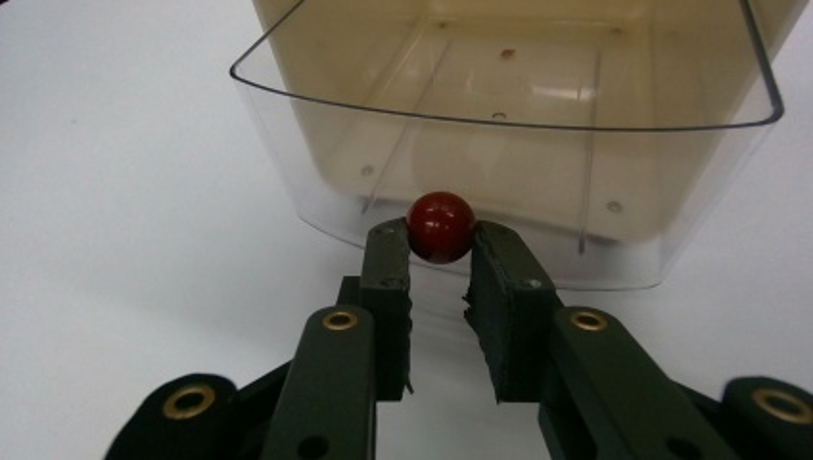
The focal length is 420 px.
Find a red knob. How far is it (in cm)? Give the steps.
Location: (441, 227)
Endpoints: (441, 192), (441, 263)
Size in the image = 263 - 192 = 71 px
True size ≈ 1.8 cm
Distance = focal length * true size / size in the image = 420 * 1.8 / 71 = 10.6 cm
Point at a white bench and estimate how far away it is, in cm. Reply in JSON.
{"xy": [135, 221], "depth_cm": 20.5}
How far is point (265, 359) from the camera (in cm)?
15.0
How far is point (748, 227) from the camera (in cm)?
15.9
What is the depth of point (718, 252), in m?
0.154
